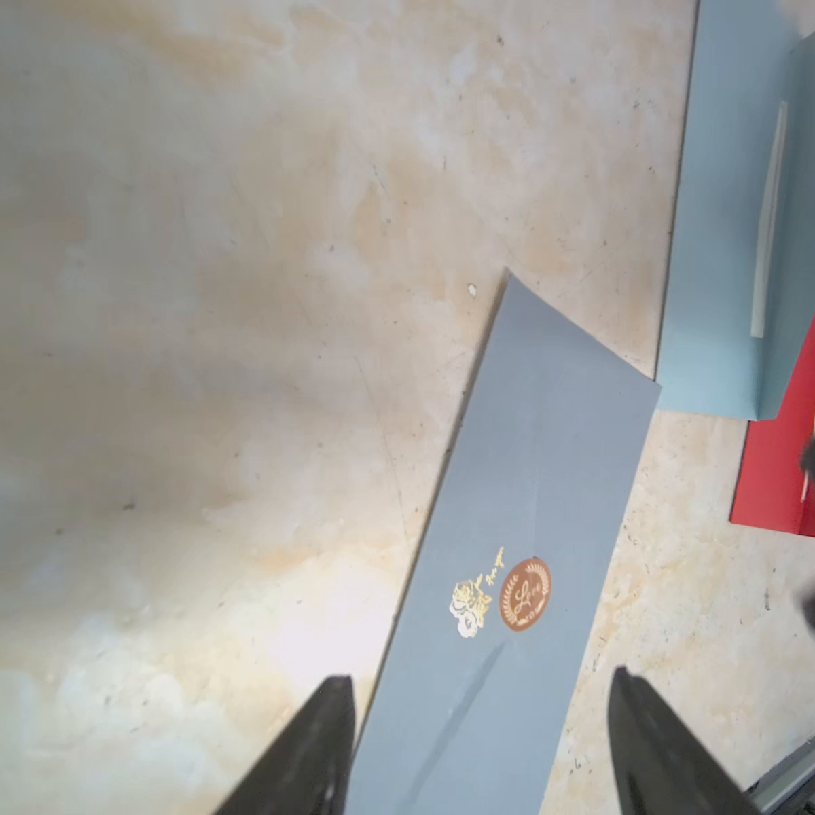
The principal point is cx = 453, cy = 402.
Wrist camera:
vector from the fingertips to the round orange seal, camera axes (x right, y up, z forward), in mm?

(23, -13, 101)

